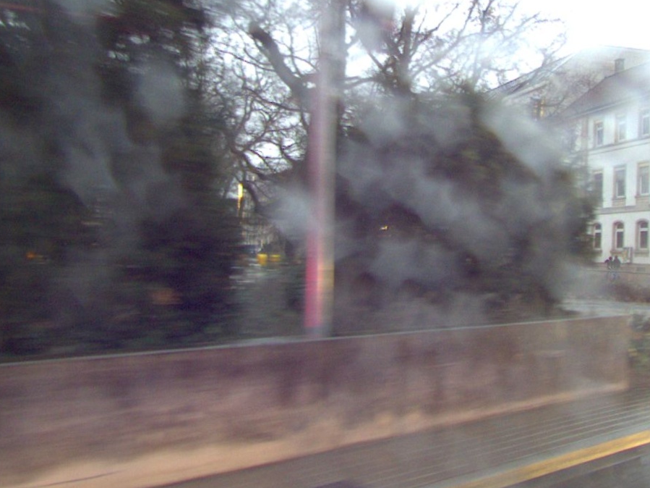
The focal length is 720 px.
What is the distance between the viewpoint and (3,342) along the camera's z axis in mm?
5806

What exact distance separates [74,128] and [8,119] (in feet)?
1.56

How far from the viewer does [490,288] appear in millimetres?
8374

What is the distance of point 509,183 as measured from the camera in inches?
327

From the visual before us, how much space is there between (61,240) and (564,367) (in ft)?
16.0

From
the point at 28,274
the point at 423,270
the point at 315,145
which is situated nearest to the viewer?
the point at 28,274

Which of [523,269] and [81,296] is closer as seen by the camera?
[81,296]

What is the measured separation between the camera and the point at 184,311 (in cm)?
694

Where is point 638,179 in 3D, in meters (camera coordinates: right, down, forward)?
(21.47, -4.25, 49.21)

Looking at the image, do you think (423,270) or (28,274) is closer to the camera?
(28,274)

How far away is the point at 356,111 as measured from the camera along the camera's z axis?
867 centimetres

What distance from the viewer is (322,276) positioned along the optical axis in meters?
9.75

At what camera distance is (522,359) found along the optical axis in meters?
6.70

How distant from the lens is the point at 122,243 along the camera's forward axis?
5.96 meters

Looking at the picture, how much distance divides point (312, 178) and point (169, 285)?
281 cm

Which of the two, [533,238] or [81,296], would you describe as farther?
[533,238]

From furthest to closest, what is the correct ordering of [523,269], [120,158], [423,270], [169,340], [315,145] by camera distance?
1. [315,145]
2. [523,269]
3. [423,270]
4. [169,340]
5. [120,158]

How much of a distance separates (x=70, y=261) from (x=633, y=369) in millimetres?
6133

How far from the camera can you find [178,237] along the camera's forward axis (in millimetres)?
6475

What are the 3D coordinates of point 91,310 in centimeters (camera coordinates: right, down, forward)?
(-194, 53, 596)

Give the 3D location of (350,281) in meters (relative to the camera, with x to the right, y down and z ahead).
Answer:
(0.29, 0.41, 8.29)

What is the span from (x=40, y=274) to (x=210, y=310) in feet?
6.71

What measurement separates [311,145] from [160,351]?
3.74 metres
